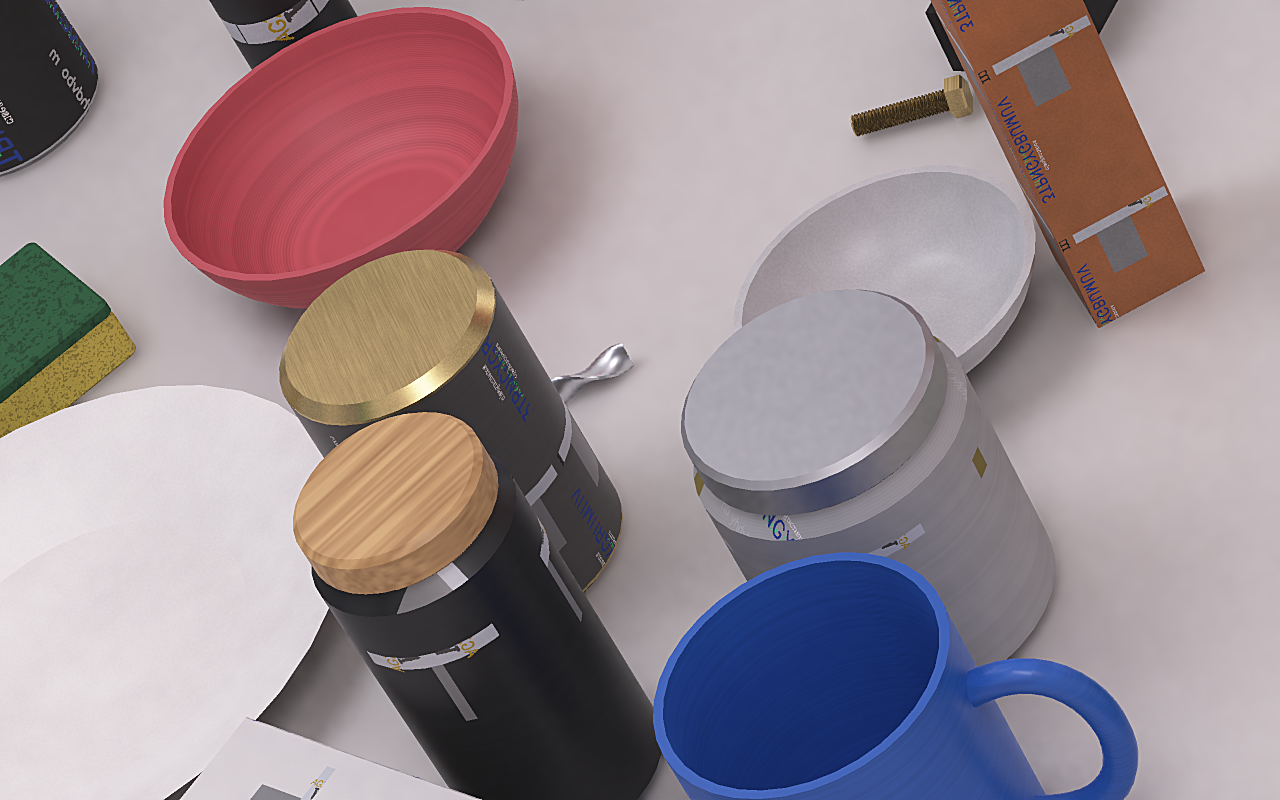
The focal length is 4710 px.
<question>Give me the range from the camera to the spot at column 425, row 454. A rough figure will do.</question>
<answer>about 4 feet</answer>
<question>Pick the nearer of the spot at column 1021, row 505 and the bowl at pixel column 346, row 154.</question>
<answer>the spot at column 1021, row 505</answer>
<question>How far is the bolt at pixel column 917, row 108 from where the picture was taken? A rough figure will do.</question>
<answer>about 5 feet</answer>
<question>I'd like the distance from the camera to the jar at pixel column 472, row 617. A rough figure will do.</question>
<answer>about 4 feet</answer>
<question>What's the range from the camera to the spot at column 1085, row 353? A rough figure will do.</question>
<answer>about 5 feet</answer>
